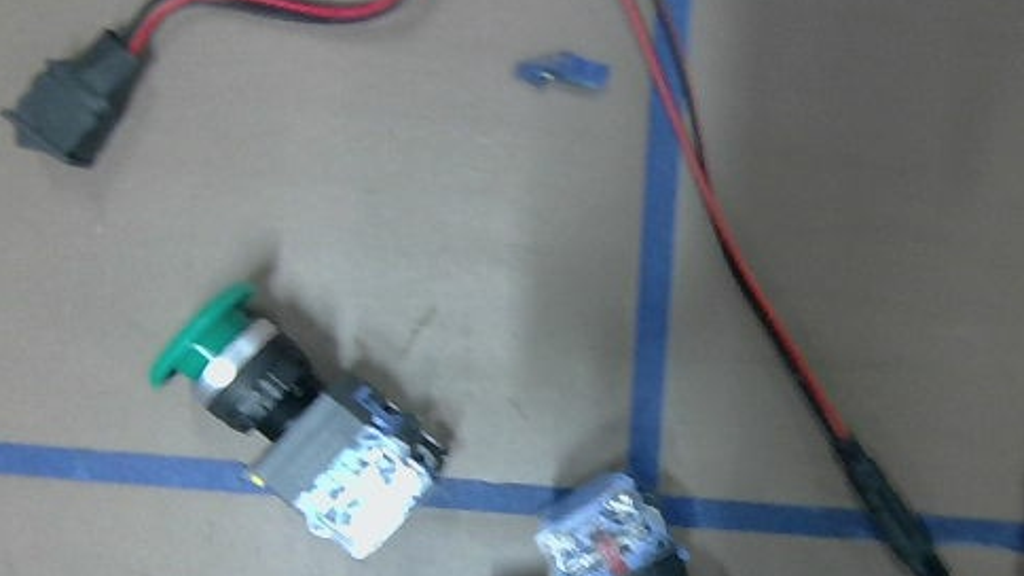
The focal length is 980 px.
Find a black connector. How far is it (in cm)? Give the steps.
Pixel: (68, 113)
Endpoints: (37, 149), (128, 49)
Span in pixels = √((128 - 37)² + (149 - 49)²) = 135 px
Physical span ≈ 3.7 cm
Depth = focal length · physical span / span in pixels = 980 · 3.7 / 135 = 26.9 cm
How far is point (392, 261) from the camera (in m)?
0.291
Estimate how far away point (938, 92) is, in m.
0.287
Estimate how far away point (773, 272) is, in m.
0.296
